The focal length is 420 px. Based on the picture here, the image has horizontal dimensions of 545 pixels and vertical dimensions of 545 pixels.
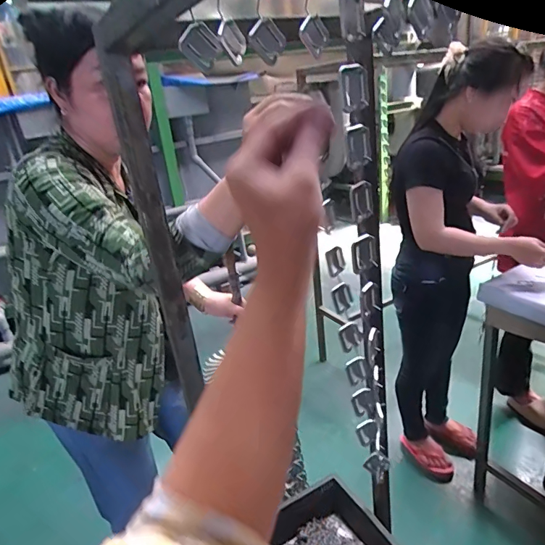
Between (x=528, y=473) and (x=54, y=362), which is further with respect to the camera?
(x=528, y=473)

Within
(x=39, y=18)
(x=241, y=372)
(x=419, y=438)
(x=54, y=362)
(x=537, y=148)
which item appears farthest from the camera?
(x=419, y=438)

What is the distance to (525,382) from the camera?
176.5cm

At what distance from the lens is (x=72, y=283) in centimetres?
81.1

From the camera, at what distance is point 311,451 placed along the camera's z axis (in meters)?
1.625

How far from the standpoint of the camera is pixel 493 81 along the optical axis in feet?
3.469

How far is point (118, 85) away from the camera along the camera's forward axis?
47.3 centimetres

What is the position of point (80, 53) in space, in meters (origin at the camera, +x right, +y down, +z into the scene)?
(-0.326, -0.370, 0.714)

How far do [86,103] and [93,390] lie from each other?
571 millimetres

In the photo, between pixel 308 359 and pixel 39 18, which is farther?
pixel 308 359

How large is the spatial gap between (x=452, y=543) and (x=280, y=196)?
1.513 meters

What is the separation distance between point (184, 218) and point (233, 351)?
0.346 meters

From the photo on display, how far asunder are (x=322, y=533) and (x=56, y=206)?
897 millimetres

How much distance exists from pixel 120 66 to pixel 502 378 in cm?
190.5

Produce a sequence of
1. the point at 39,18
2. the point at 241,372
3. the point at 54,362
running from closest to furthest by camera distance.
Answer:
1. the point at 241,372
2. the point at 39,18
3. the point at 54,362

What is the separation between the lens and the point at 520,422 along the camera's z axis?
1.833m

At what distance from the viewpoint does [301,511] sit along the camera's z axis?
3.437 ft

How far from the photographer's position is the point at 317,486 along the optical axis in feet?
3.528

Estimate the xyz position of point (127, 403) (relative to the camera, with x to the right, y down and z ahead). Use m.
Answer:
(-0.310, 0.280, 0.903)

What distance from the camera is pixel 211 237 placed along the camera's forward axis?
60.5cm

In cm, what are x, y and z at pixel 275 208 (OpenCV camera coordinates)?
(0.2, -4.3, 28.0)

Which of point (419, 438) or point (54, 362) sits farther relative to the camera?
point (419, 438)

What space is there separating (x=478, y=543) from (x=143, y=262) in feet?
4.662
